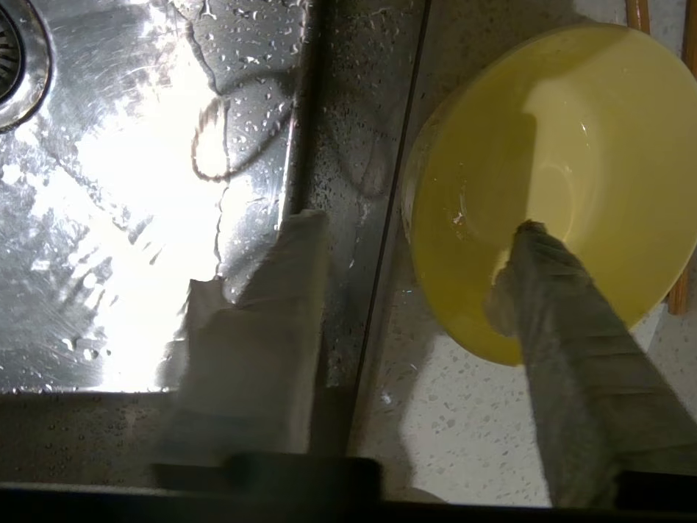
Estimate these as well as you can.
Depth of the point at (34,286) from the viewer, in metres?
Looks like 0.384m.
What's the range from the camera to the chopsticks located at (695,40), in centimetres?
Around 20.0cm.
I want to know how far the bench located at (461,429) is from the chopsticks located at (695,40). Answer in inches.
It comes to 8.4in.
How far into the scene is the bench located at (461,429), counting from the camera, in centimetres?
Around 24.4cm.
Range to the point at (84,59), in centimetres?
34.5cm or so.
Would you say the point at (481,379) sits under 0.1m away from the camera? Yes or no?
no
